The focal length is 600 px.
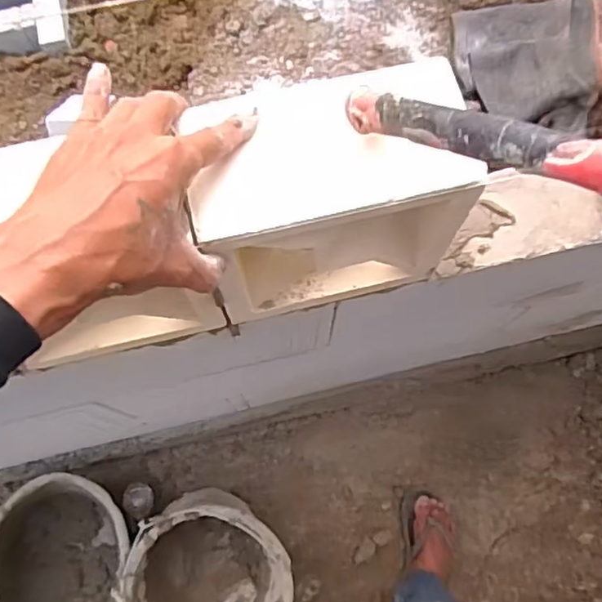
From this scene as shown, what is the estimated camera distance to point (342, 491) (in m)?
1.240

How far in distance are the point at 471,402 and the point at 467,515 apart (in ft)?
0.853

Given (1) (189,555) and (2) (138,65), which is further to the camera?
(2) (138,65)

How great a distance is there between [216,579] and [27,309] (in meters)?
1.027

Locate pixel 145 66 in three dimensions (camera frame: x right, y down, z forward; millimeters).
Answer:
(-399, -603, 1536)

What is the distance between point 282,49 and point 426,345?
0.802 meters

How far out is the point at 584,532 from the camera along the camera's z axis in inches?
52.28

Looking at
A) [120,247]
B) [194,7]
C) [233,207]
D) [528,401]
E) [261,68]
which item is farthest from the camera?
[194,7]

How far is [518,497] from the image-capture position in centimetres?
131.6

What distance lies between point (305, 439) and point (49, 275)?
984mm

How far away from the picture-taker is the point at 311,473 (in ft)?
4.044

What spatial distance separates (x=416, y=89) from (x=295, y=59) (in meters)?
1.087

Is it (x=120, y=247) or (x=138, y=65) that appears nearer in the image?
(x=120, y=247)

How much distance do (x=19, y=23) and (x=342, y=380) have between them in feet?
4.163

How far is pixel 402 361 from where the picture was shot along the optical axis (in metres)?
1.112

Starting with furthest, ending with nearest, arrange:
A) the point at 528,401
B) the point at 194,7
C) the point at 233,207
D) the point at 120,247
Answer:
the point at 194,7 → the point at 528,401 → the point at 233,207 → the point at 120,247

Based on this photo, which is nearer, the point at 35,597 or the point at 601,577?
the point at 35,597

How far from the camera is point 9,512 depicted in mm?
1022

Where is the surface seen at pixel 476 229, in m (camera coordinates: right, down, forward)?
(0.176, -0.071, 0.597)

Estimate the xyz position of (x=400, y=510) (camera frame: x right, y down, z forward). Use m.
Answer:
(0.209, 0.439, 1.246)

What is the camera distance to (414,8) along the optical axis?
1396 mm

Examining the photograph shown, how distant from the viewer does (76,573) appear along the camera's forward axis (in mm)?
1115

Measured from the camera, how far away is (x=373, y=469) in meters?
1.281
